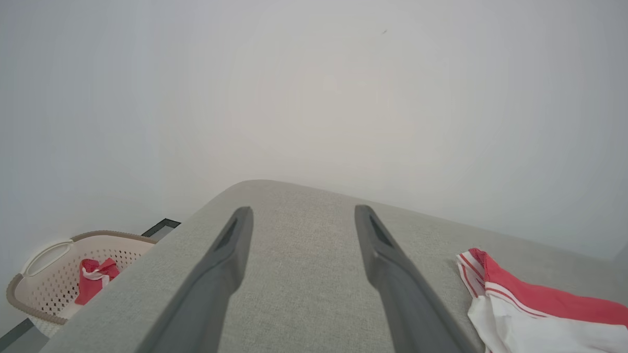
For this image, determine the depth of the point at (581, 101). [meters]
0.518
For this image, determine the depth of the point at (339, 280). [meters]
0.314
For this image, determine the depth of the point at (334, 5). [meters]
0.505
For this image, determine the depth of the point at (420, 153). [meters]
0.631
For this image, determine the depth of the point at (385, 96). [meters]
0.587
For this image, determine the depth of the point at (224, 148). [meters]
0.728
